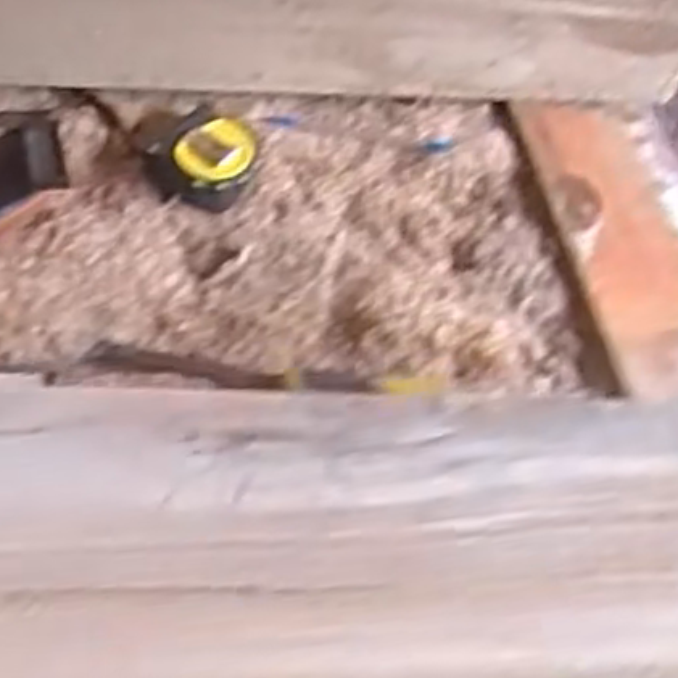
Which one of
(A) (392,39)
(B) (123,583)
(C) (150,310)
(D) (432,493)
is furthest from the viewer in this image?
(A) (392,39)

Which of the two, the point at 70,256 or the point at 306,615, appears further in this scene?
the point at 70,256

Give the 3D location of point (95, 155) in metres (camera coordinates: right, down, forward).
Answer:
(-0.171, -0.128, 0.777)

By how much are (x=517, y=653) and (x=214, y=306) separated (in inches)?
12.79

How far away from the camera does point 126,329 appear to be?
703 mm

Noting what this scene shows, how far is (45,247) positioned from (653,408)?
0.38m

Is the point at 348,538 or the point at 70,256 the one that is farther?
the point at 70,256

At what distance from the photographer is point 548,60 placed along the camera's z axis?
33.50 inches

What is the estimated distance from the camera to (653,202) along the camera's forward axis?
84.4 cm

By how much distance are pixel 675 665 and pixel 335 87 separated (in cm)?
48.6

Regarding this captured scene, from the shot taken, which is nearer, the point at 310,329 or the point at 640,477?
the point at 640,477

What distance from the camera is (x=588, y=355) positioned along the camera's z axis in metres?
0.76

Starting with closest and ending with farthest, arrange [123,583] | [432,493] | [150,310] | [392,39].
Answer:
[123,583], [432,493], [150,310], [392,39]

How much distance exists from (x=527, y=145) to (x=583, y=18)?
0.10 metres

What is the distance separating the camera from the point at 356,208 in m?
0.80

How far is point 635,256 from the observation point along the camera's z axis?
804mm

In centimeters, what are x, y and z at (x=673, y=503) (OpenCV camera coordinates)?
(14.2, 6.8, 52.3)

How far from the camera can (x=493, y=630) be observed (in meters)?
0.47

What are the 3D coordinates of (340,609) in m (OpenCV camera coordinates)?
(-0.001, 0.102, 0.458)

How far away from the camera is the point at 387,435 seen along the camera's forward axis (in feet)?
1.67

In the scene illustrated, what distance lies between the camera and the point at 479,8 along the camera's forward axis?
792 millimetres

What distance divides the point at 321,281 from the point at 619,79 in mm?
316

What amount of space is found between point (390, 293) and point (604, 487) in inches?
9.97
